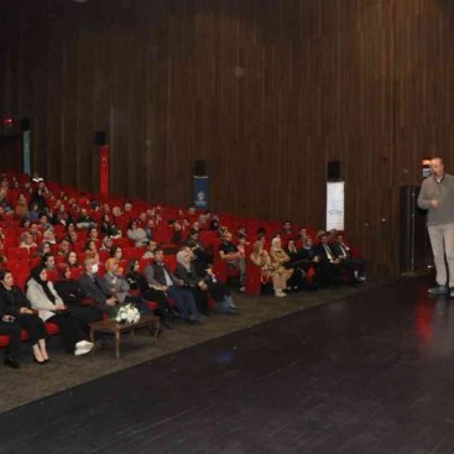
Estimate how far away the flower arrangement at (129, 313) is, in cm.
618.0
